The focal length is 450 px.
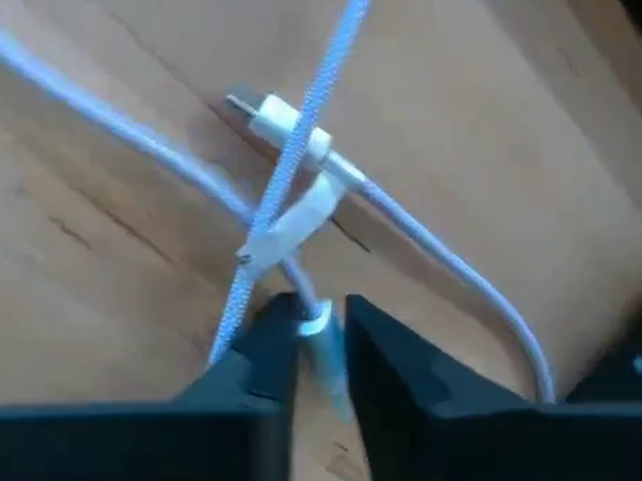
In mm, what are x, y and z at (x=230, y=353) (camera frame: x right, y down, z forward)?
(-15, 19, 73)

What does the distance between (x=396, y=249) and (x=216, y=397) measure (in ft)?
0.19

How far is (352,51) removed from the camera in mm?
91

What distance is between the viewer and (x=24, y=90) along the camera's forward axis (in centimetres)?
7.4

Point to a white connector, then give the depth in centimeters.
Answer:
[275,117], 8.4 centimeters

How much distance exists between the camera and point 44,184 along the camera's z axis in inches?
3.10

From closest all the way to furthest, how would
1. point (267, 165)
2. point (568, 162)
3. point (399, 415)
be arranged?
1. point (399, 415)
2. point (267, 165)
3. point (568, 162)

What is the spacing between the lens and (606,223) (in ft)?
0.40

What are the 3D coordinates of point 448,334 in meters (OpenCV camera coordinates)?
(0.032, 0.024, 0.116)

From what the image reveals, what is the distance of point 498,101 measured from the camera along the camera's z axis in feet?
0.34

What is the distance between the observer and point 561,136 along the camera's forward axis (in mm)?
111

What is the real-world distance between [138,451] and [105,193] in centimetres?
6.0

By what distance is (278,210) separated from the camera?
9.1cm

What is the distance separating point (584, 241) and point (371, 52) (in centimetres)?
7.6

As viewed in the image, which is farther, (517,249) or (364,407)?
(517,249)

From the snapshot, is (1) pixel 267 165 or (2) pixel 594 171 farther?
(2) pixel 594 171

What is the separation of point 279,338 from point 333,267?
0.03m

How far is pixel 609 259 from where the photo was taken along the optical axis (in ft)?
0.41
